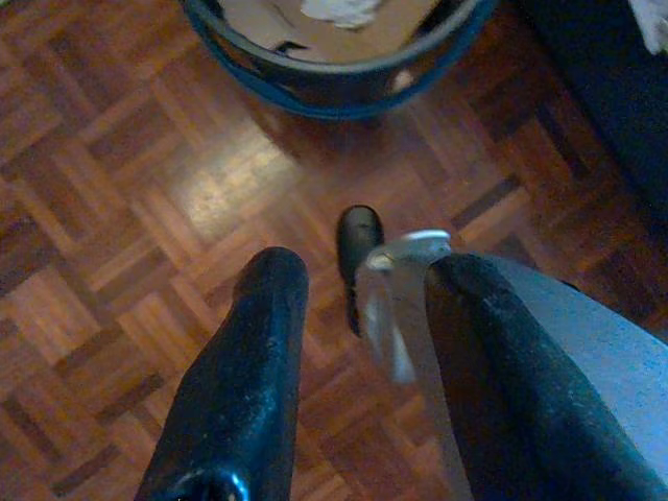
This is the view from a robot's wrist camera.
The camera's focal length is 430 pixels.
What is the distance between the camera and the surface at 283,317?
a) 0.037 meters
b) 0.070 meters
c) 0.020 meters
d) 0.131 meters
b)
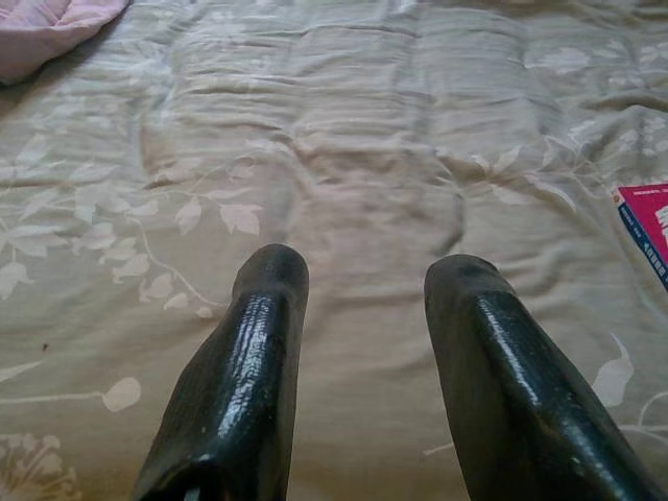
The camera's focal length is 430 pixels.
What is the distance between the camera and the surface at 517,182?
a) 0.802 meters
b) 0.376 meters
b)
